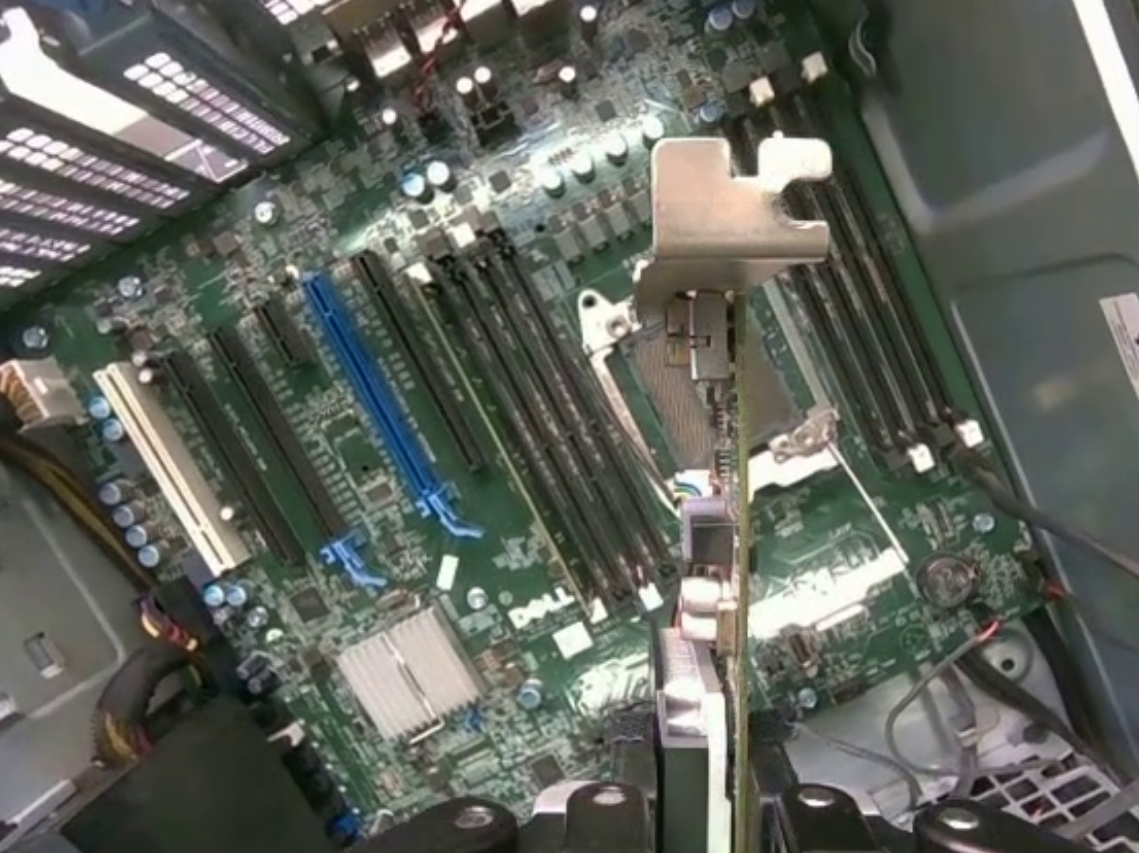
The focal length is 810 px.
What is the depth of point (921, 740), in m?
0.35
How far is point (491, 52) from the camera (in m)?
0.29
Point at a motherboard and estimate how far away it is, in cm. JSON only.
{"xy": [390, 417], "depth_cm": 30.0}
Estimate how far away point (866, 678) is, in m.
0.33
